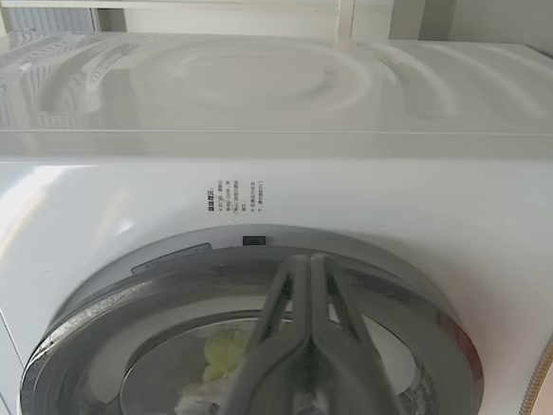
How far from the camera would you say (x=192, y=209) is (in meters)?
0.36

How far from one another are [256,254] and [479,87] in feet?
0.91

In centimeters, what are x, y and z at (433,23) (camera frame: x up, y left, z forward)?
(38.4, -32.7, 94.5)

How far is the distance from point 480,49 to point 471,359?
0.37 m

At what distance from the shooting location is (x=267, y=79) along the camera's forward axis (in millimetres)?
443

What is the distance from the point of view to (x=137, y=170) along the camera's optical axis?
0.34 metres

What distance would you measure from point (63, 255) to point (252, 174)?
0.577 feet

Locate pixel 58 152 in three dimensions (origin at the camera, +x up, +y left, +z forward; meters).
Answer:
(0.040, 0.162, 0.348)

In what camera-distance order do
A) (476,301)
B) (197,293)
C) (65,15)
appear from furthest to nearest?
1. (65,15)
2. (476,301)
3. (197,293)

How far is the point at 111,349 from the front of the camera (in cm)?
42.2

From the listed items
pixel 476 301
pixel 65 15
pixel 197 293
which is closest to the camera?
pixel 197 293

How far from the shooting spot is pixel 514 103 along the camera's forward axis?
0.41 m

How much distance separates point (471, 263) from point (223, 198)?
0.23 m

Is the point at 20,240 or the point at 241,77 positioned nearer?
the point at 20,240

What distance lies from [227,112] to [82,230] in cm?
15.0

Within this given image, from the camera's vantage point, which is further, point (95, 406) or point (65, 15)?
point (65, 15)

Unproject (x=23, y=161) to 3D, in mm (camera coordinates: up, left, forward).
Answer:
(33, 184, 340)

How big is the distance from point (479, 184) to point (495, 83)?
156mm

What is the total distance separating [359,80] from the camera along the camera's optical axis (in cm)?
44.7

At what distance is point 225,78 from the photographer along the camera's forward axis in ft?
1.46

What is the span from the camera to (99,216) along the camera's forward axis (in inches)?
14.43

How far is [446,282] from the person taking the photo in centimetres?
42.1

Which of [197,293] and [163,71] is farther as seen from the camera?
[163,71]
